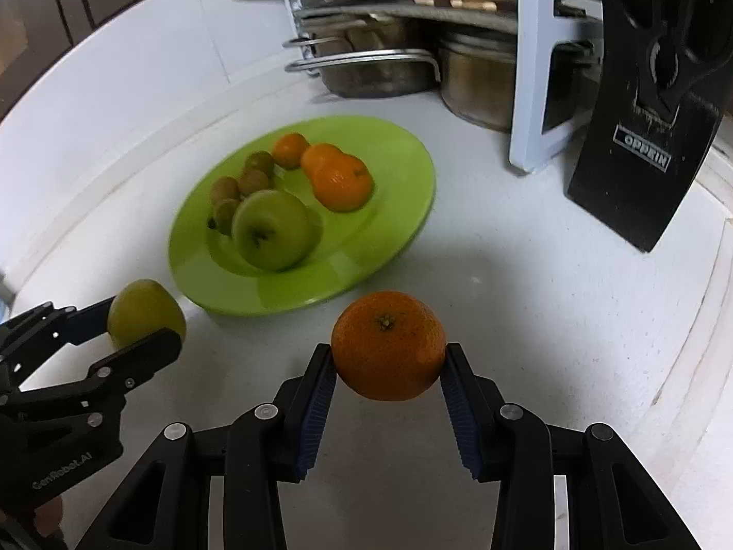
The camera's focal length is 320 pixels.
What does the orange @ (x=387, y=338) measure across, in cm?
approximately 4.0 cm

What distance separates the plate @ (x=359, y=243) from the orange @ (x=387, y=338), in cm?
approximately 10.5 cm

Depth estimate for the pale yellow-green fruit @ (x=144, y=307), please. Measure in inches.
approximately 4.9 in

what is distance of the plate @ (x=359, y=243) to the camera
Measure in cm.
approximately 19.7 cm

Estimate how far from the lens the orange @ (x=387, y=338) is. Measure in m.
approximately 0.101 m

